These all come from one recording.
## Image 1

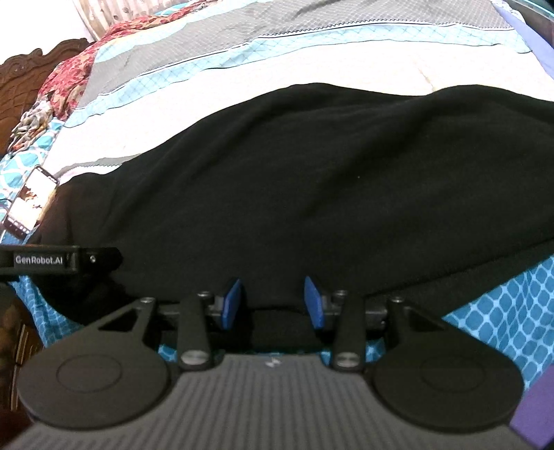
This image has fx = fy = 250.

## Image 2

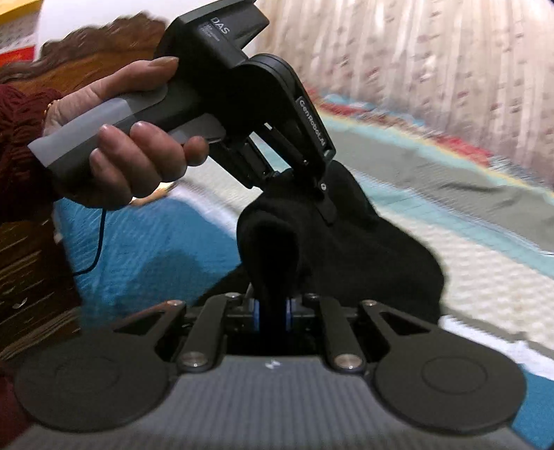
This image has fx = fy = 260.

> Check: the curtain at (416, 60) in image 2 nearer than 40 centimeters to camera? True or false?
False.
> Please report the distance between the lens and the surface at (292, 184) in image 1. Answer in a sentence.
The camera sees the surface at (292, 184) in image 1 at a depth of 17.3 centimeters.
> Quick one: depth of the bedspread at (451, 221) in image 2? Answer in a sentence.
The bedspread at (451, 221) in image 2 appears at a camera distance of 47.8 centimeters.
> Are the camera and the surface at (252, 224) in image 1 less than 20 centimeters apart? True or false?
True.
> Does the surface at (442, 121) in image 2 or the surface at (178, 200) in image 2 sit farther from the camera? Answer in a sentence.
Ranking the surface at (442, 121) in image 2 and the surface at (178, 200) in image 2 by depth, the farther comes out as the surface at (442, 121) in image 2.
